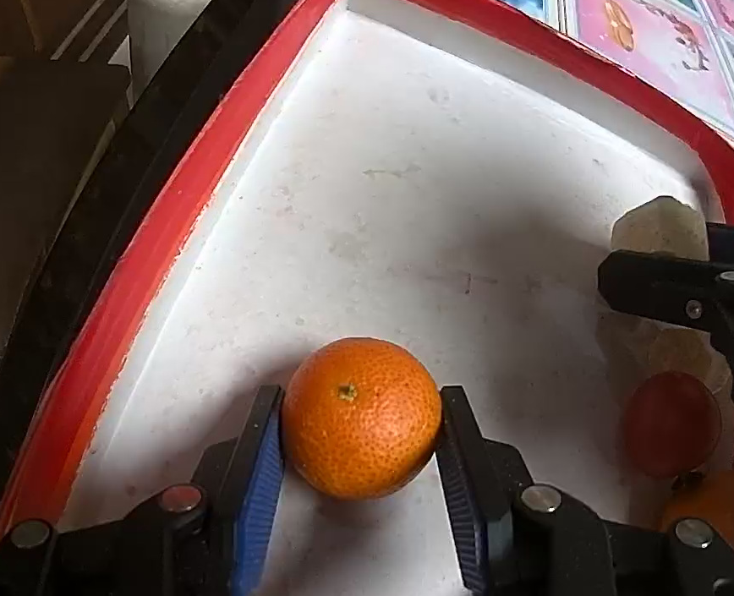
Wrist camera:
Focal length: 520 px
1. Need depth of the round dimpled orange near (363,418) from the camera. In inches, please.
4.0 inches.
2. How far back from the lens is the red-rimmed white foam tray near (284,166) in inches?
6.1 inches.
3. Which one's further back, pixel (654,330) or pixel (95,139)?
Pixel (95,139).
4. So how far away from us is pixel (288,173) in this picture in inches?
6.1 inches.
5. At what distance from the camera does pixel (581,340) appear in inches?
6.2 inches.
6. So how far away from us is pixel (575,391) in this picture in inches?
5.9 inches.
